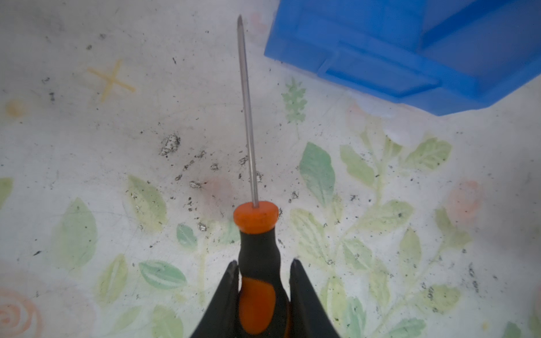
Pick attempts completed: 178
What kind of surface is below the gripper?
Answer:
A worn, pale surface with a leaf pattern
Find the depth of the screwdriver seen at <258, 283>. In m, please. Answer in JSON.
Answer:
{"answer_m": 0.078}
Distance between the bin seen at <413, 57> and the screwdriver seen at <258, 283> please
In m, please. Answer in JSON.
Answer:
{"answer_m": 0.148}
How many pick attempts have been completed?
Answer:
178 pick attempts
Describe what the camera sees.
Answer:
Dark gripper fingers at the bottom are at the handle of an orange and black screwdriver, whose metal shaft points up the image. A blue plastic bin is partly visible at the top right. The pale surface underneath has printed green leaves and scattered dark worn spots.
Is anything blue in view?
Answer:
Yes, there is a blue plastic object at the top right.
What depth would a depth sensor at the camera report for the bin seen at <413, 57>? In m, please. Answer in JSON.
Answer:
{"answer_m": 0.120}
